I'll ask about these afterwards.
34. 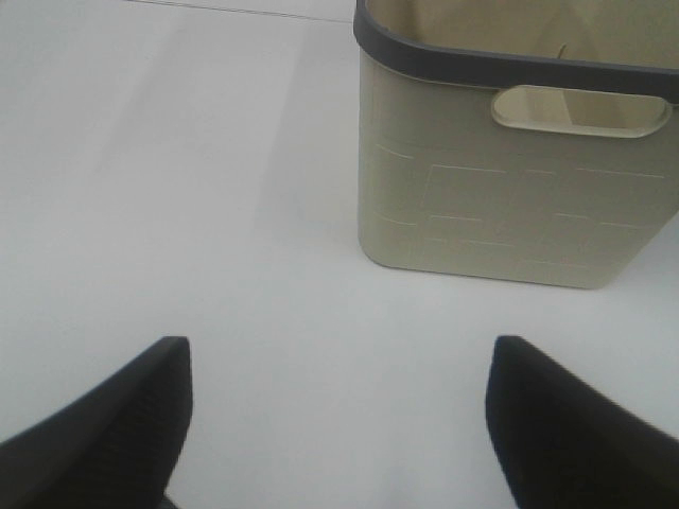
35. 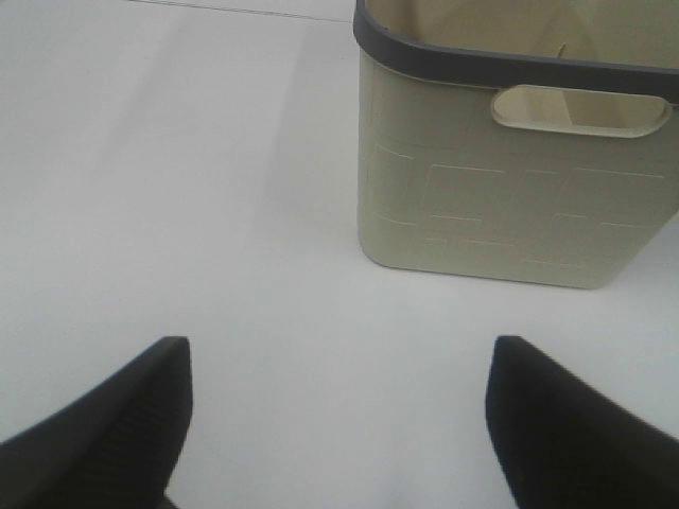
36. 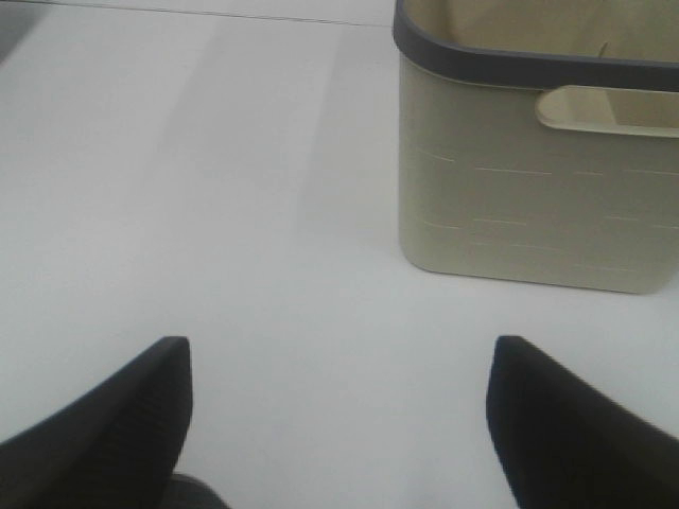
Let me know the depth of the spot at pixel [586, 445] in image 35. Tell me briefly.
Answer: Its depth is about 3.2in.
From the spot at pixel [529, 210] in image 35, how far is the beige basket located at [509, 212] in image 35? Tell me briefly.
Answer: Best guess: 0.5in.
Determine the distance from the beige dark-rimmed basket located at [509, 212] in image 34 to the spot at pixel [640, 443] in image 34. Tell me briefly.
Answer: The distance is about 11.3in.
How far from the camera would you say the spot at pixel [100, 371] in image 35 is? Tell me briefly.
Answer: Somewhere near 14.2in.
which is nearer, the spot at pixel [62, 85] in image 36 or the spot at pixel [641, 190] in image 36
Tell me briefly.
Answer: The spot at pixel [641, 190] in image 36, by the look of it.
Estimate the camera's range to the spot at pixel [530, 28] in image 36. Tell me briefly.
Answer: Roughly 22.0in.
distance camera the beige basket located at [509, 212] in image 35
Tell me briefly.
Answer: Roughly 13.8in.
